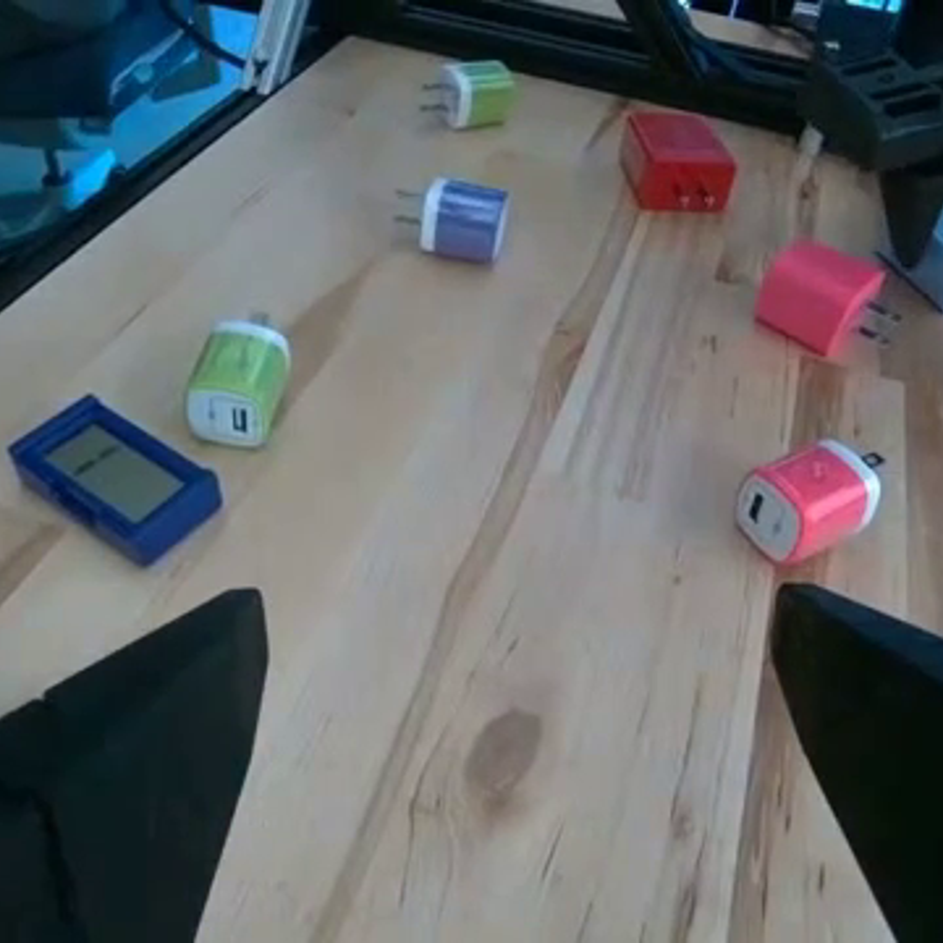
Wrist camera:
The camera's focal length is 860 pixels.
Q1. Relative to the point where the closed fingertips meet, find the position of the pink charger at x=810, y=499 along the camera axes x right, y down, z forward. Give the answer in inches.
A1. 4.0, -0.4, 6.4

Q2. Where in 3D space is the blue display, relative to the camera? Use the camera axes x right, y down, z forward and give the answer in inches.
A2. -4.7, -0.1, 11.0

